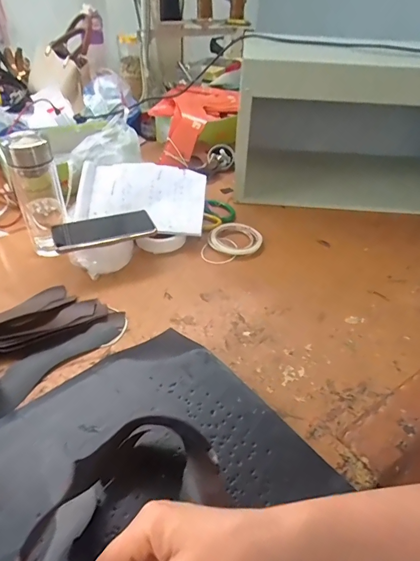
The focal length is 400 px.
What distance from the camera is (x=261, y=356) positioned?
53.9 centimetres

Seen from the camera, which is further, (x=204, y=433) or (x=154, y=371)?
(x=154, y=371)

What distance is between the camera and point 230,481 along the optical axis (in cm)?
39.2

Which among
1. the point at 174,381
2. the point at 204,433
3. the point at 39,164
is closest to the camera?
the point at 204,433

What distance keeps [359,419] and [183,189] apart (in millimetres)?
477

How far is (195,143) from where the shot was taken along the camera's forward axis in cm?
100.9

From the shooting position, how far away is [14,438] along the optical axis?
1.360ft

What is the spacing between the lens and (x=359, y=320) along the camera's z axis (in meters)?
0.588

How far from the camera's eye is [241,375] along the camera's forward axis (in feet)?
1.668

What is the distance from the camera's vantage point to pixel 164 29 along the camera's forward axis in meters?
1.190

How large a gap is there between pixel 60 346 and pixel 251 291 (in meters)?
0.295

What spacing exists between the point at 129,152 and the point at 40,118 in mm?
474

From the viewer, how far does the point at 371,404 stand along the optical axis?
1.576 feet

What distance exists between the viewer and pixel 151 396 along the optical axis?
0.462 meters

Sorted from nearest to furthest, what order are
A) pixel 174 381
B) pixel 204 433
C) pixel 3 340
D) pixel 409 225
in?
pixel 204 433 → pixel 174 381 → pixel 3 340 → pixel 409 225

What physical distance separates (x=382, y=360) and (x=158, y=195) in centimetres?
46.7

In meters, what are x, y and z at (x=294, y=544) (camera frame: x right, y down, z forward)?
(0.054, 0.169, 0.254)

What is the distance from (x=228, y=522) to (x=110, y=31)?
2.385 metres

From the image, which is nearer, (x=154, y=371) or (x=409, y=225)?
(x=154, y=371)

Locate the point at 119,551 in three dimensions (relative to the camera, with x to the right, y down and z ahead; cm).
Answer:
(-5.8, 17.5, 25.6)

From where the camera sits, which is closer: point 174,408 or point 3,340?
point 174,408

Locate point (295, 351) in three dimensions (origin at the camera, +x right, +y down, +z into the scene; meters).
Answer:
(0.117, 0.098, 0.544)

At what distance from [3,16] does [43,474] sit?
7.275ft
